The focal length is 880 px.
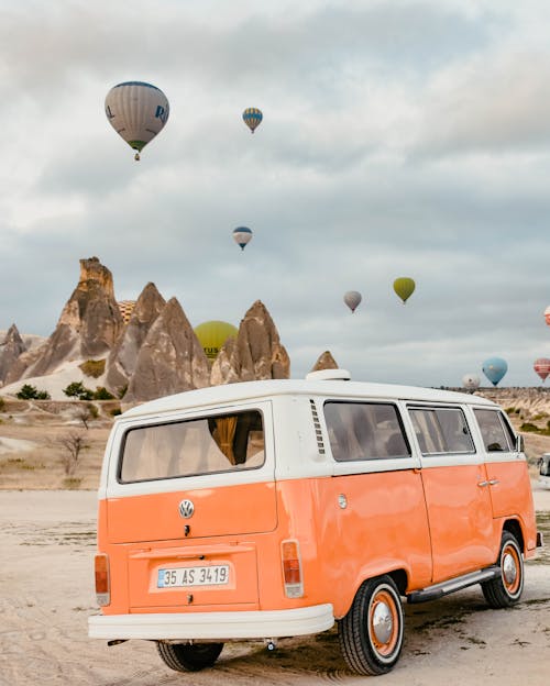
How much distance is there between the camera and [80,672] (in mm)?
7352

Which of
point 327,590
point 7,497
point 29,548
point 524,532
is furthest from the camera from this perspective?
point 7,497

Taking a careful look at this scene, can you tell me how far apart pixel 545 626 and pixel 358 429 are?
2894 mm

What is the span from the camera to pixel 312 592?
6.23 metres

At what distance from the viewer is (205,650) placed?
25.3ft

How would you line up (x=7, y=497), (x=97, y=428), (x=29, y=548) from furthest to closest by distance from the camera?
(x=97, y=428) → (x=7, y=497) → (x=29, y=548)

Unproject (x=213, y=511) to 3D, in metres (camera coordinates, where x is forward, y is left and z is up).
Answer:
(6.66, 0.46, -1.28)

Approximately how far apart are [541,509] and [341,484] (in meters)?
20.5

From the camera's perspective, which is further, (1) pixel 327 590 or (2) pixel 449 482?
(2) pixel 449 482

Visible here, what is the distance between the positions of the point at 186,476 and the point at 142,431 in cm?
67

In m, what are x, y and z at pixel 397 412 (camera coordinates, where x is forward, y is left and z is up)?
(7.75, -1.08, -0.62)

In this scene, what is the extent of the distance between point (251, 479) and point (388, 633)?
1760 millimetres

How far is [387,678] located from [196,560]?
1.70 metres

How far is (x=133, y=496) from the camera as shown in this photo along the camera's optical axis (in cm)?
711

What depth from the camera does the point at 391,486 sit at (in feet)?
23.8

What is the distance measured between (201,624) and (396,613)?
1.65 metres

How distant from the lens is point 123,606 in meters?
7.01

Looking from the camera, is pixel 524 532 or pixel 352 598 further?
pixel 524 532

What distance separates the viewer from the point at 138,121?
5775 cm

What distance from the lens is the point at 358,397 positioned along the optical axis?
24.0ft

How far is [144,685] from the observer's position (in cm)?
699

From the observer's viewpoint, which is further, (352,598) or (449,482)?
(449,482)

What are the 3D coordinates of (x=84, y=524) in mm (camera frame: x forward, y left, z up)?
(22344, 4860, -4636)
